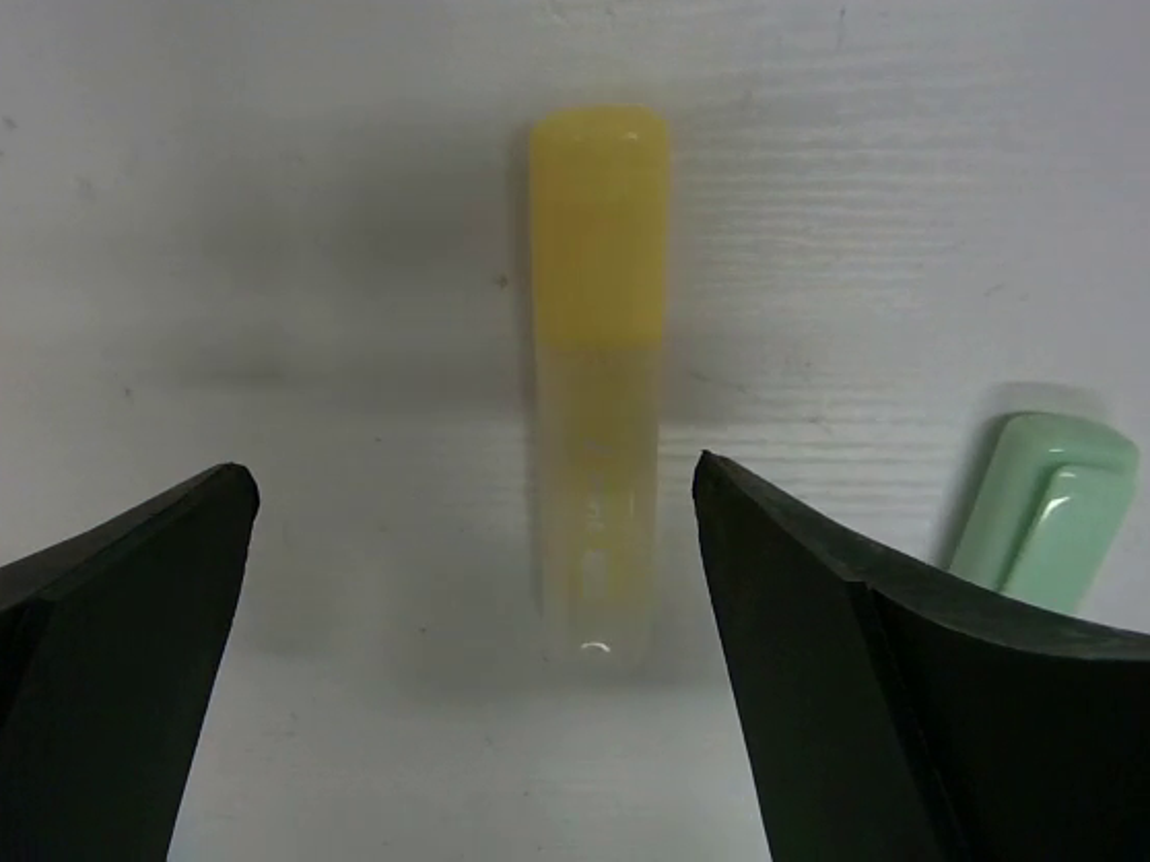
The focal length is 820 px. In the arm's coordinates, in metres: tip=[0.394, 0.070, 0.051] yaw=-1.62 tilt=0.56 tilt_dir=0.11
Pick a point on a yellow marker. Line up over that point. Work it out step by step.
Yellow marker: at (600, 159)
Spot straight below the gripper: (486, 429)
Offset right in the picture ~ 0.022 m
Offset up in the picture ~ 0.055 m
Picture right, in the arm's axes = (cos(yaw), sin(yaw)) = (cos(-1.62), sin(-1.62)) = (-0.049, -0.999)
Picture up, in the arm's axes = (-sin(yaw), cos(yaw)) = (0.999, -0.049)
Move = offset right * picture right + offset up * picture up = 0.022 * (-0.049, -0.999) + 0.055 * (0.999, -0.049) = (0.054, -0.025) m
New position = tip + move = (0.394, 0.070) + (0.054, -0.025) = (0.448, 0.045) m
Length of the move = sqrt(0.054**2 + (-0.025)**2) = 0.060 m
Already lined up (within 0.02 m)? 0.060 >= 0.02, so no
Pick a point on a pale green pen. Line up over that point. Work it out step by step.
Pale green pen: at (1058, 489)
Spot straight below the gripper: (486, 429)
Offset right in the picture ~ 0.109 m
Offset up in the picture ~ -0.006 m
Picture right, in the arm's axes = (cos(yaw), sin(yaw)) = (cos(-1.62), sin(-1.62)) = (-0.049, -0.999)
Picture up, in the arm's axes = (-sin(yaw), cos(yaw)) = (0.999, -0.049)
Move = offset right * picture right + offset up * picture up = 0.109 * (-0.049, -0.999) + (-0.006) * (0.999, -0.049) = (-0.011, -0.109) m
New position = tip + move = (0.394, 0.070) + (-0.011, -0.109) = (0.383, -0.039) m
Length of the move = sqrt((-0.011)**2 + (-0.109)**2) = 0.110 m
Already lined up (within 0.02 m)? 0.110 >= 0.02, so no
